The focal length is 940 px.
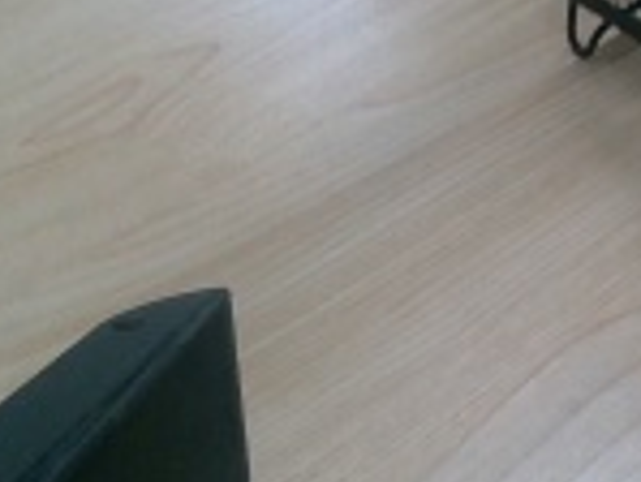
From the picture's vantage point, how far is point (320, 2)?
30.7 centimetres

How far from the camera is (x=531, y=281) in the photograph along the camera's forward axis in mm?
229

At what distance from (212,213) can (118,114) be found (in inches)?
1.89

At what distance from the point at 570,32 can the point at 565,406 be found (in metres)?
0.125

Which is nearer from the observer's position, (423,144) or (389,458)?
(389,458)

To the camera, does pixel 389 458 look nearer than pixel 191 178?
Yes

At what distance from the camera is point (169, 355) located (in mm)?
83

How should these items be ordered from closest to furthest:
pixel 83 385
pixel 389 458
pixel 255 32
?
pixel 83 385 → pixel 389 458 → pixel 255 32

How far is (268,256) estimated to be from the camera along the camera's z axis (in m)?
0.244

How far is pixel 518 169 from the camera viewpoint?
0.832ft

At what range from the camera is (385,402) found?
8.39 inches

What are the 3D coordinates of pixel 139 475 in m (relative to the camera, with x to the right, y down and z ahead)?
(-0.013, 0.018, 0.077)

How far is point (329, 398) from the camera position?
21.6cm

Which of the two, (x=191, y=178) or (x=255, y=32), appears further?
(x=255, y=32)

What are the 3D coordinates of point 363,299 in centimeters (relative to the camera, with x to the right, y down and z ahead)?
(1.1, 1.4, 23.2)

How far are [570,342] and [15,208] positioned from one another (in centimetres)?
14.6

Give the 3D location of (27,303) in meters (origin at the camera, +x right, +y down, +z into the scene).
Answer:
(-0.067, 0.015, 0.243)

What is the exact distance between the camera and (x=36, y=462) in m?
0.068

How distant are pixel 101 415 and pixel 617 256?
18.1 cm

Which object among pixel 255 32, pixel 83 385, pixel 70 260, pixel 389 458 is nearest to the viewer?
pixel 83 385

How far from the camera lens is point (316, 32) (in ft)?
0.978

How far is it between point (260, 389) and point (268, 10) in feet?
0.450

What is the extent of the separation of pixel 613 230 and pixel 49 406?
0.614ft
